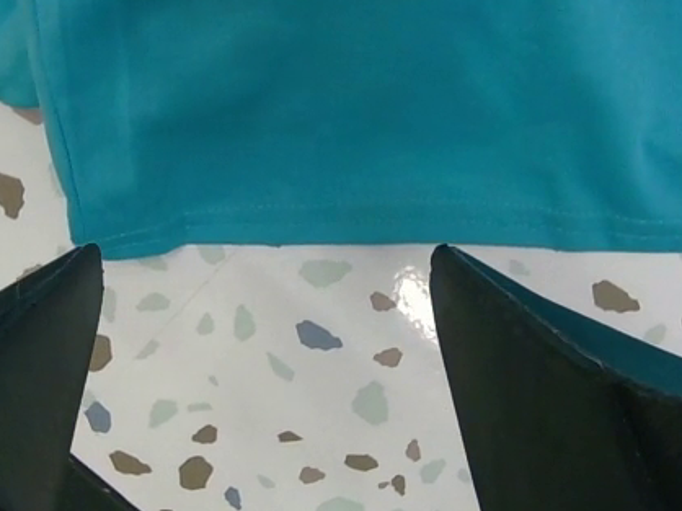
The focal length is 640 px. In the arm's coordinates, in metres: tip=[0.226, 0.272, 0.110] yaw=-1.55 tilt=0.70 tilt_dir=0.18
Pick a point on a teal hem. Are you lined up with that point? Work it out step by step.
Teal hem: pixel (389, 224)
Where the gripper would land if lowered vertically: (302, 185)
Offset right in the image ≈ 0.033 m
Offset up in the image ≈ -0.015 m
Image right, in the arm's axes = (cos(yaw), sin(yaw)) = (cos(-1.55), sin(-1.55)) = (0.021, -1.000)
Image up, in the arm's axes = (-sin(yaw), cos(yaw)) = (1.000, 0.021)
Move = offset right · image right + offset up · image up = 0.033 · (0.021, -1.000) + (-0.015) · (1.000, 0.021) = (-0.014, -0.033) m
New position = tip + move = (0.226, 0.272) + (-0.014, -0.033) = (0.212, 0.239) m
Length of the move = √((-0.014)² + (-0.033)²) = 0.036 m
Lined up (within 0.02 m)? 0.036 ≥ 0.02, so no
